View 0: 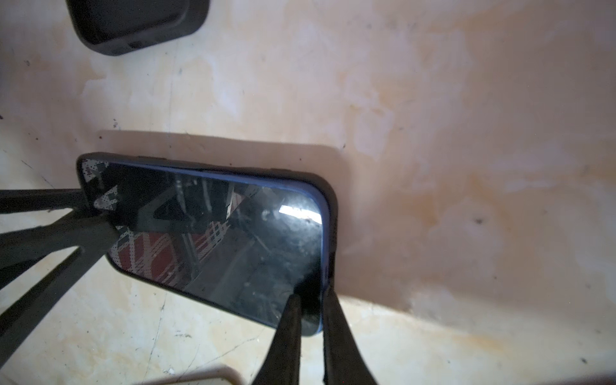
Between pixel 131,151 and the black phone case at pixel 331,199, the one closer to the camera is the black phone case at pixel 331,199.
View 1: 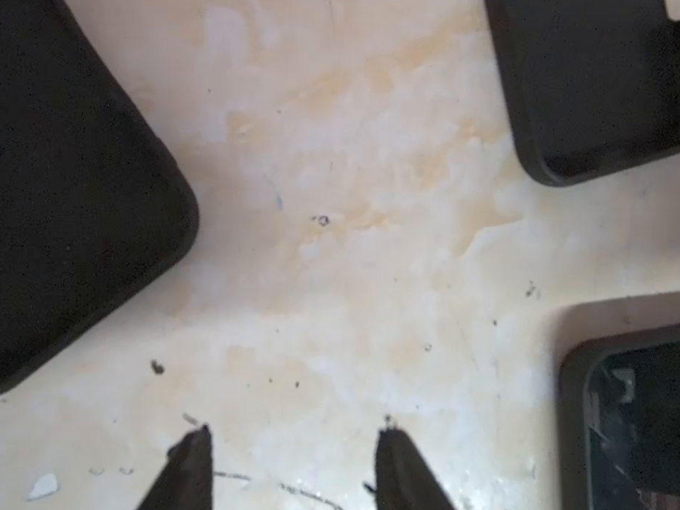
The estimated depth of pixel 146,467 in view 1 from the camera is 140 mm.
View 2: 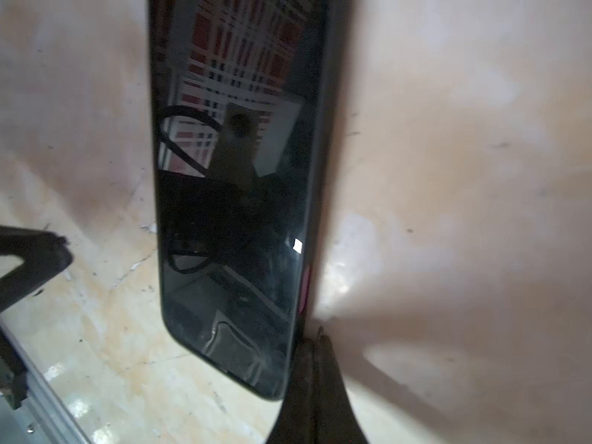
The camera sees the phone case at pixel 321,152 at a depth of 78 mm.
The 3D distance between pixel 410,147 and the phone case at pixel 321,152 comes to 26 mm.
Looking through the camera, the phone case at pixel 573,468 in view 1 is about 181 mm away.
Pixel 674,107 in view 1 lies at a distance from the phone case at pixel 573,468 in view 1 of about 125 mm.
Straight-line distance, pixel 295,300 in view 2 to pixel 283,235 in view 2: 24 mm.
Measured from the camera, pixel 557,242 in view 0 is 62 mm away.
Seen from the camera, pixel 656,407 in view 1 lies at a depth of 185 mm.
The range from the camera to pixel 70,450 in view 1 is 133 mm.
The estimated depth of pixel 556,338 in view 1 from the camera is 183 mm.
